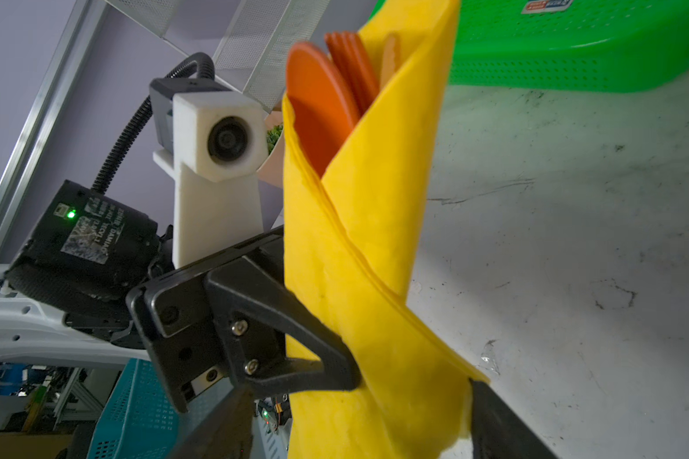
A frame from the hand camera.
the green basket @ (638, 25) lateral displacement from the jaws: 0.155 m right
the orange spoon @ (321, 99) alignment move from the gripper's centerline: 0.009 m left / 0.080 m up
wrist cam up-down from the gripper's centerline to the green basket @ (638, 25): 0.108 m up
